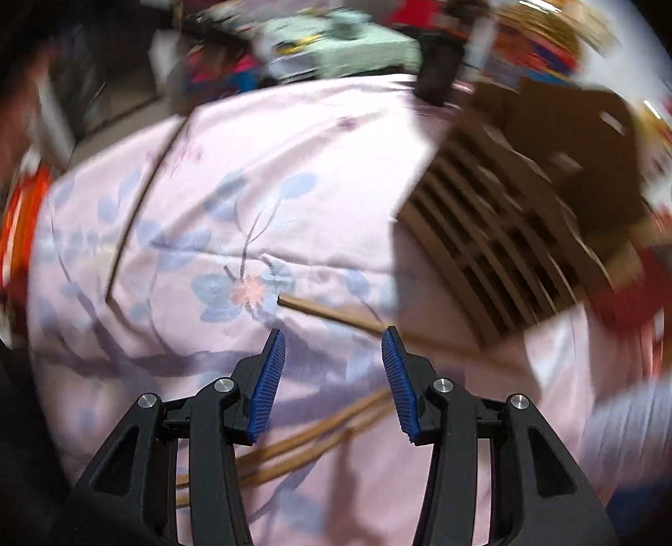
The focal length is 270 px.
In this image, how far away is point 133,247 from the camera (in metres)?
0.18

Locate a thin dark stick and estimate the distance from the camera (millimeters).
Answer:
(131, 224), 192 millimeters

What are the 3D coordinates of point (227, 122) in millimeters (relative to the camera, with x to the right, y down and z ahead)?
(-130, -180, 262)

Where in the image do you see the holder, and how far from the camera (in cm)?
[506,232], 13.3 cm

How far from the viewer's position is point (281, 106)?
28.7 cm

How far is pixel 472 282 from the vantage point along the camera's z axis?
17.1 centimetres

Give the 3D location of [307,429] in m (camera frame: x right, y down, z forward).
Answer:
(-0.018, 0.101, 0.150)

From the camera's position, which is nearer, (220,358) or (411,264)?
(220,358)

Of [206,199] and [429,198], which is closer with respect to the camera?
[429,198]

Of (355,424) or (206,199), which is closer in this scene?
(355,424)

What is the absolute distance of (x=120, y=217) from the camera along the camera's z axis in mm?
193

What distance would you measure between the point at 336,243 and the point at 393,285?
5.6 centimetres

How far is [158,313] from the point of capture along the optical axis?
6.55 inches

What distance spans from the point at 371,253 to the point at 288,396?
4.98 inches

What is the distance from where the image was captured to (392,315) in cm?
19.4

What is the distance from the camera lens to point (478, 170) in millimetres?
134

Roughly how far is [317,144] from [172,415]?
275 mm

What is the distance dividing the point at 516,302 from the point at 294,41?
158.4 centimetres

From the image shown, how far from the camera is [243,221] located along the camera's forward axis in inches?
8.26
